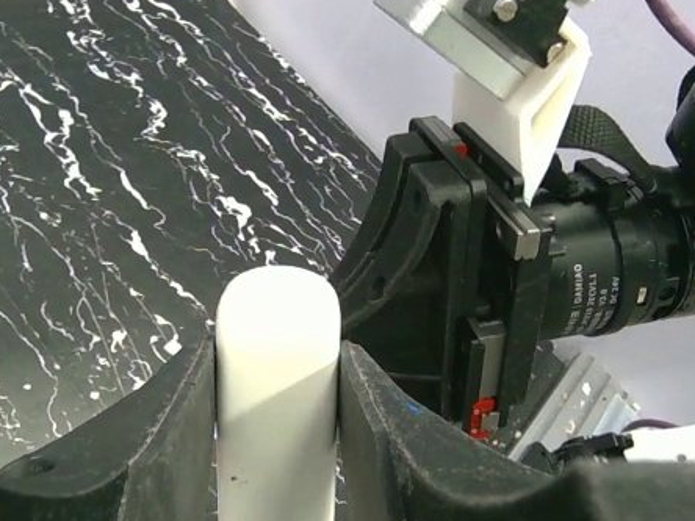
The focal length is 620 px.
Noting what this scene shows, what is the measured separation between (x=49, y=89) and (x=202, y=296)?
273 mm

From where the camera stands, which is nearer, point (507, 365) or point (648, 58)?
point (507, 365)

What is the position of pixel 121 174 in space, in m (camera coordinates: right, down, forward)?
(-0.222, -0.085, 0.587)

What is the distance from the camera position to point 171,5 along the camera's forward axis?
2.618 ft

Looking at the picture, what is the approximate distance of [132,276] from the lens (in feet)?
1.73

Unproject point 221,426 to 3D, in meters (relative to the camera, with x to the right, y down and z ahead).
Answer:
(-0.028, 0.037, 0.132)

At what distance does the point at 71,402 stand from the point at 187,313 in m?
0.13

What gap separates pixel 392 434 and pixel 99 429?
0.04 m

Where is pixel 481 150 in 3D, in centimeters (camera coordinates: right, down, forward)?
(4.2, -3.5, 20.3)

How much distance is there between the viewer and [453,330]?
0.21 metres

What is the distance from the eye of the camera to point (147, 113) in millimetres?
657

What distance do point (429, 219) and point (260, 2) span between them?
2.719 feet

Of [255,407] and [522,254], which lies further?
[522,254]

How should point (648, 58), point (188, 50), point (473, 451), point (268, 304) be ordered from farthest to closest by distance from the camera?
1. point (188, 50)
2. point (648, 58)
3. point (268, 304)
4. point (473, 451)

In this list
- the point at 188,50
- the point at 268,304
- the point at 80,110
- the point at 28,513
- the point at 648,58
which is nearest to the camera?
the point at 28,513

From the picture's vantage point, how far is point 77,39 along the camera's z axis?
0.67 m

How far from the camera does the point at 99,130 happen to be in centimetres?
60.4

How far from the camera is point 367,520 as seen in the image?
0.09 m

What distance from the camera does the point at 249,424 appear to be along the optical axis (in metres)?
0.13

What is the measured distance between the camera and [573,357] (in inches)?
31.58

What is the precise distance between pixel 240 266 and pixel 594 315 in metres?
0.42

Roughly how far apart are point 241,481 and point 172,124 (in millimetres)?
593

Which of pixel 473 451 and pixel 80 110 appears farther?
pixel 80 110
